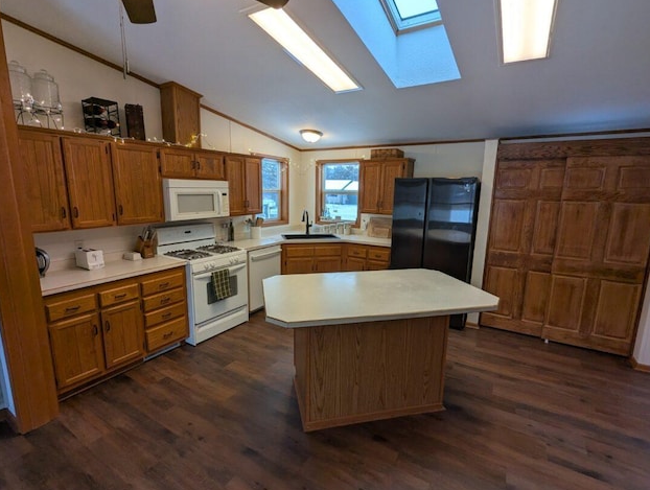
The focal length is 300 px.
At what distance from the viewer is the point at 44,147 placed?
2.22m

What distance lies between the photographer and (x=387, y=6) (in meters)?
2.28

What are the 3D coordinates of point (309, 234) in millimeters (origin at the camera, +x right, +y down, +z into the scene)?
(-246, -168, 4860)

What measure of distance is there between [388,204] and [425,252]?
985mm

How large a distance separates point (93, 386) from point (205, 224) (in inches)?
77.8

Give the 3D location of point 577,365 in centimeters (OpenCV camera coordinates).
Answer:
(250, 119, 297)

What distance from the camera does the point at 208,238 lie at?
379 centimetres

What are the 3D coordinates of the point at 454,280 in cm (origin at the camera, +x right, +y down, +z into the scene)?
(108, 30, 250)

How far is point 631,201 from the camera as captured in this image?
115 inches

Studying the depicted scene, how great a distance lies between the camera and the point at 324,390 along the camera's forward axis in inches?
81.1

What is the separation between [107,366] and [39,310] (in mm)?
751

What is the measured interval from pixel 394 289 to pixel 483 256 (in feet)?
6.48

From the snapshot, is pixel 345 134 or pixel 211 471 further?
pixel 345 134

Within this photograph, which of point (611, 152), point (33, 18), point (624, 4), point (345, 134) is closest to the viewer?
point (624, 4)

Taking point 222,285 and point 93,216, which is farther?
point 222,285

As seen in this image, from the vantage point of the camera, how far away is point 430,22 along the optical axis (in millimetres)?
2396

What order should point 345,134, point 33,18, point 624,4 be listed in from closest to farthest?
point 624,4, point 33,18, point 345,134

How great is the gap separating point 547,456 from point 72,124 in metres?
4.42

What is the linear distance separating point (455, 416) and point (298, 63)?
3.13 metres

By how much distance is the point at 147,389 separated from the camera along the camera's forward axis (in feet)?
8.07

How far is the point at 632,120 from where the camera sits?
9.40ft

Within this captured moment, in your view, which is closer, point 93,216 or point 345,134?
point 93,216

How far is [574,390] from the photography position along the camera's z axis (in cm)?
257
